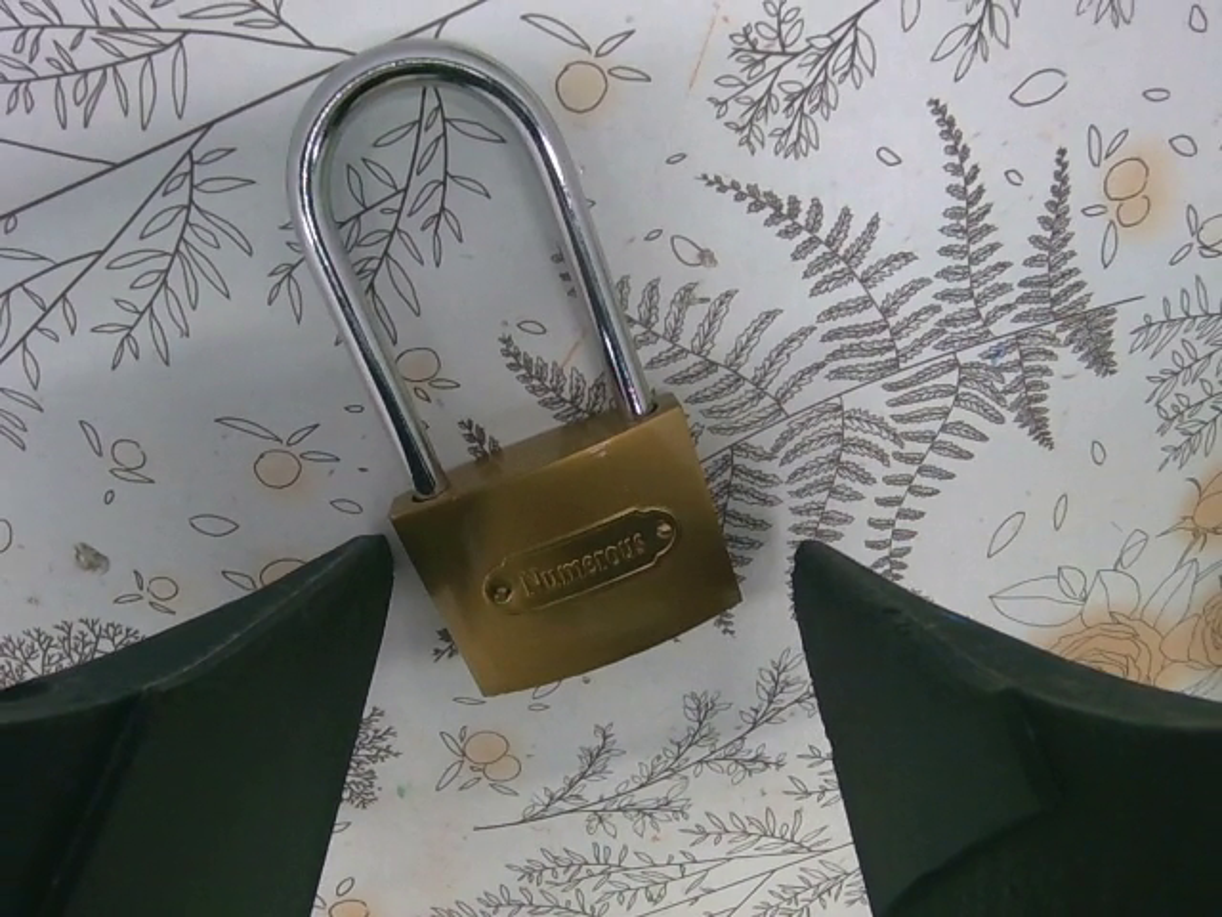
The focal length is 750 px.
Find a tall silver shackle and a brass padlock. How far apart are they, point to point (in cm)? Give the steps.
Tall silver shackle: at (401, 62), depth ≈ 11.9 cm
Brass padlock: at (566, 553), depth ≈ 13.9 cm
Difference in the image plane ≈ 8.5 cm
Depth difference = 13.9 − 11.9 = 2.0 cm
Total distance = √(difference in the image plane² + depth difference²) = √(8.5² + 2.0²) = 8.7 cm
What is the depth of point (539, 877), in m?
0.190
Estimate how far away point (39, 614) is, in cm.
14.7
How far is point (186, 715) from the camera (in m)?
0.077
